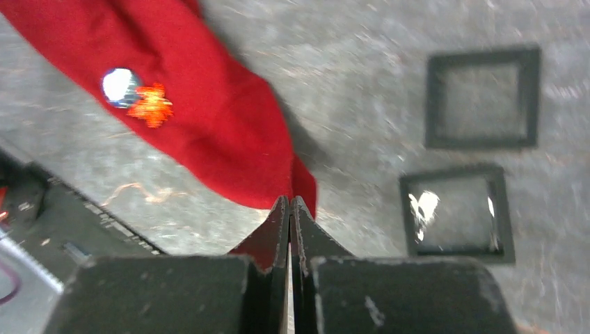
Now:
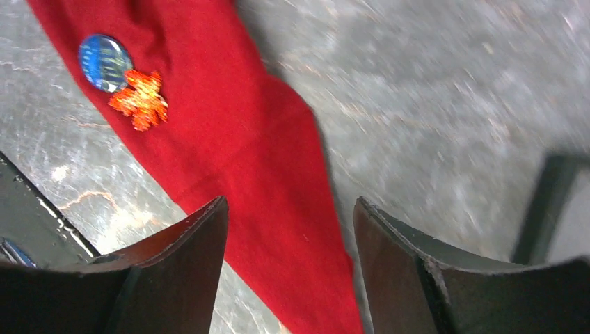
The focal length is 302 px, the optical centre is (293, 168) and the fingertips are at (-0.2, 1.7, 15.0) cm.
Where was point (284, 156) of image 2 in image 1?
[249, 111]
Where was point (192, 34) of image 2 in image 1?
[178, 48]
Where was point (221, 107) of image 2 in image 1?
[206, 92]
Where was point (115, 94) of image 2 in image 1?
[131, 107]
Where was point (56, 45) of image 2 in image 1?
[82, 85]
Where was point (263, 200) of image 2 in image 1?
[239, 142]
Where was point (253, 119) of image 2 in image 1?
[225, 92]
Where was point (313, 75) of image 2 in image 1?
[264, 56]
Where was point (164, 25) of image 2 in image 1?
[159, 48]
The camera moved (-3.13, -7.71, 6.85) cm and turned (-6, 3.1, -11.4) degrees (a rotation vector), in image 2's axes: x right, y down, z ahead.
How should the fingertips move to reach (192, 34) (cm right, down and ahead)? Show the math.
In image 1: (178, 48)
Lens distortion: small
Corrected for the turn = (178, 48) rotated by (6, -3.1, 11.4) degrees = (184, -17)
Disparity in y = -17 − 34 = -51 px
Pixels from centre = -17 − 168 = -185 px
Depth = (focal length × move down − pixels from centre × move ahead) ÷ disparity = (302 × (-7.71) − (-185) × 6.85) ÷ (-51) = (-2328.42 − (-1267.25)) ÷ (-51) = -1061.17 ÷ (-51) = 20.8 cm
Right of the camera = (x − centre x) × depth ÷ focal length = (192 − 293) × 20.8 ÷ 302 = -7.0 cm
Down from the camera = (y − centre y) × depth ÷ focal length = (34 − 168) × 20.8 ÷ 302 = -9.2 cm
From the fingertips = (right, down, depth) − fingertips = (-7.0, -9.2, 20.8) − (-0.2, 1.7, 15.0) = (-6.8, -10.9, 5.8) cm
Would closing now pinch that exact spot? no
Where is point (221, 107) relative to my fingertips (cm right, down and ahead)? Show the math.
In image 1: (206, 92)
Lens distortion: small
Corrected for the turn = (206, 92) rotated by (6, -3.1, 11.4) degrees = (206, 37)
Disparity in y = 37 − 107 = -70 px
Pixels from centre = 37 − 168 = -131 px
Depth = (focal length × move down − pixels from centre × move ahead) ÷ disparity = (302 × (-7.71) − (-131) × 6.85) ÷ (-70) = (-2328.42 − (-897.35)) ÷ (-70) = -1431.07 ÷ (-70) = 20.4 cm
Right of the camera = (x − centre x) × depth ÷ focal length = (221 − 293) × 20.4 ÷ 302 = -4.9 cm
Down from the camera = (y − centre y) × depth ÷ focal length = (107 − 168) × 20.4 ÷ 302 = -4.1 cm
From the fingertips = (right, down, depth) − fingertips = (-4.9, -4.1, 20.4) − (-0.2, 1.7, 15.0) = (-4.7, -5.8, 5.4) cm
Would closing now pinch that exact spot? no
